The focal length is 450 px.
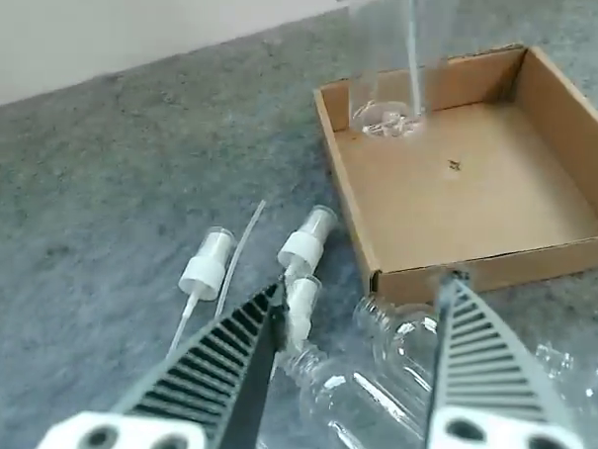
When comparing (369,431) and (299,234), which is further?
(299,234)

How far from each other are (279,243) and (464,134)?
15.2cm

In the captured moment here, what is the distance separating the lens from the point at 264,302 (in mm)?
127

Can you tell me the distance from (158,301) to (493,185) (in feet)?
0.718

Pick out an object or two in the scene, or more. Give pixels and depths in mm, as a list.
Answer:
- box floor (477,202): 278 mm

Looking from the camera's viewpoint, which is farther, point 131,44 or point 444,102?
point 131,44

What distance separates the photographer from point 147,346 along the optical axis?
0.806 ft

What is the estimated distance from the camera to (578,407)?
204 mm

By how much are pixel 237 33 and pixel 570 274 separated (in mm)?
350

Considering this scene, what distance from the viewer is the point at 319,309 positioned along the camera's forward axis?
24.7 cm

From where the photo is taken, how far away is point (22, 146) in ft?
1.196

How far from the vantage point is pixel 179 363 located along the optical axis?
0.319 feet

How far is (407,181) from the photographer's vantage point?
29.5 centimetres

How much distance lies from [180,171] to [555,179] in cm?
25.3

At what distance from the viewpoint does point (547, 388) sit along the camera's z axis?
8.2 centimetres

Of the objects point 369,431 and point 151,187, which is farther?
point 151,187

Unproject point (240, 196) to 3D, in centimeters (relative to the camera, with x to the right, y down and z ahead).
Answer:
(-4.0, -1.9, 30.6)

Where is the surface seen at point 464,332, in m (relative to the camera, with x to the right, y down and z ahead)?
(0.037, 0.024, 0.100)
